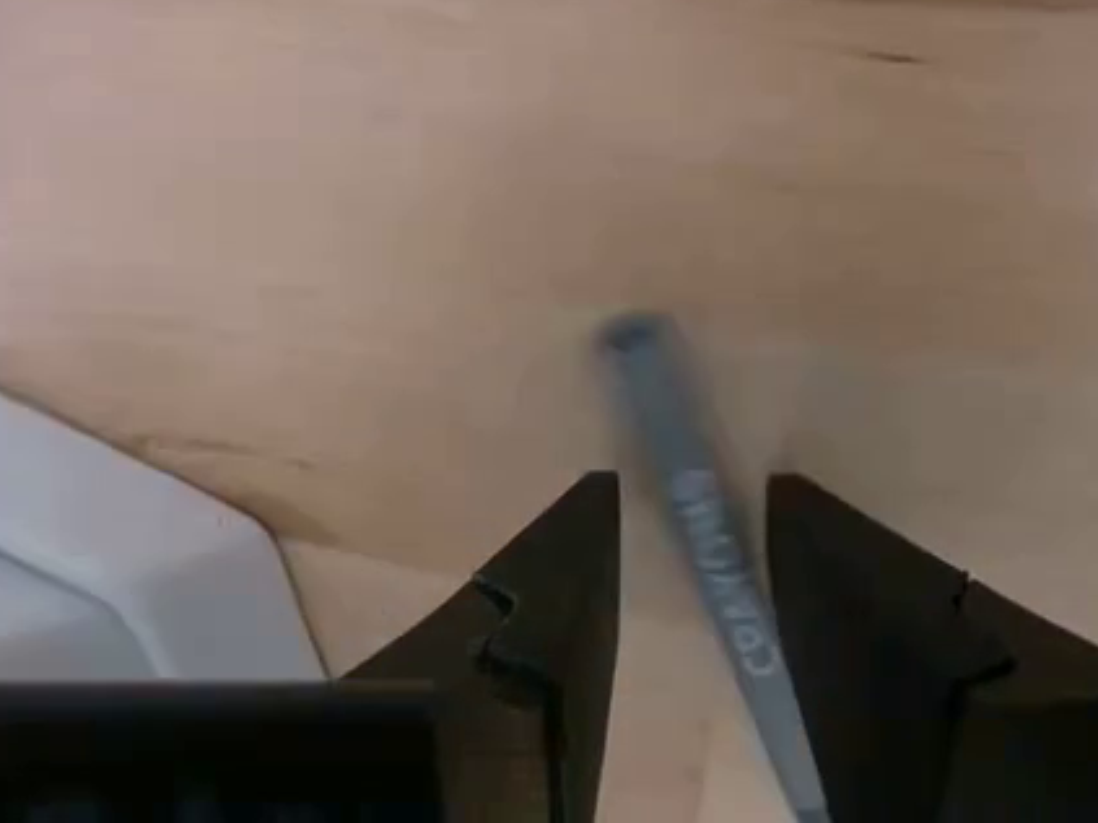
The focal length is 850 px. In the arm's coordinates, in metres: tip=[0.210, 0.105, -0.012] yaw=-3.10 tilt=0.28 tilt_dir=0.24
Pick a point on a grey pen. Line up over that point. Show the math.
Grey pen: pixel (696, 549)
Spot straight below the gripper: (704, 502)
Offset right in the image ~ 0.000 m
Offset up in the image ~ -0.005 m
Image right, in the arm's axes = (cos(yaw), sin(yaw)) = (cos(-3.10), sin(-3.10)) = (-0.999, -0.042)
Image up, in the arm's axes = (-sin(yaw), cos(yaw)) = (0.042, -0.999)
Move = offset right * image right + offset up * image up = 0.000 * (-0.999, -0.042) + (-0.005) * (0.042, -0.999) = (0.000, 0.005) m
New position = tip + move = (0.210, 0.105) + (0.000, 0.005) = (0.210, 0.110) m
Length of the move = sqrt(0.000**2 + 0.005**2) = 0.005 m
Lined up before moving (within 0.02 m)? 0.005 < 0.02, so yes
